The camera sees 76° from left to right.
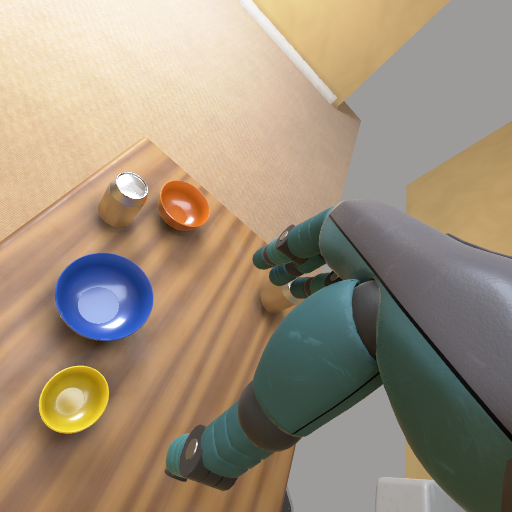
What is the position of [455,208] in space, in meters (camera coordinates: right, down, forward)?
(2.021, -0.481, 3.281)

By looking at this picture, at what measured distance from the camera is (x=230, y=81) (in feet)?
8.850

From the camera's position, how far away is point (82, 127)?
5.328 ft

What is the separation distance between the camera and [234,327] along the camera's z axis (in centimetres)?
63.1

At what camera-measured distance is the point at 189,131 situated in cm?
211.1

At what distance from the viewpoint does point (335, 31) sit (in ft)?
11.270

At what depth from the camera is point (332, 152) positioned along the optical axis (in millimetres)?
3351

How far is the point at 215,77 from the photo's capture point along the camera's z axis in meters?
2.581

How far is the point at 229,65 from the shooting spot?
2.801m

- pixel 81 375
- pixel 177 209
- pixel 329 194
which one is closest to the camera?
pixel 81 375

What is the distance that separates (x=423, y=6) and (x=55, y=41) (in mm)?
3233

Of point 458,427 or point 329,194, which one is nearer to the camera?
point 458,427

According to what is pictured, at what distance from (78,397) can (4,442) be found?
8.2 cm

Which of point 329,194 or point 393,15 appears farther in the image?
point 393,15

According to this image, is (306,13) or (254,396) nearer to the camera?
(254,396)

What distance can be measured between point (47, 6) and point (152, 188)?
77.67 inches

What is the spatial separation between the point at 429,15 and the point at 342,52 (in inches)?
33.21

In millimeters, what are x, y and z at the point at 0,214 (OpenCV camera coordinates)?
(-975, -158, 1236)

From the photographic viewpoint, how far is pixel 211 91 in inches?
96.97

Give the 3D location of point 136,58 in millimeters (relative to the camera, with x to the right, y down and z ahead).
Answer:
(-773, -1278, 2095)

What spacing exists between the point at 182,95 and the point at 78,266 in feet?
6.900

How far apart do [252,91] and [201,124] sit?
0.909 meters

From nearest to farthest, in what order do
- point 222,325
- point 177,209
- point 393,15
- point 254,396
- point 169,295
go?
point 254,396, point 169,295, point 222,325, point 177,209, point 393,15
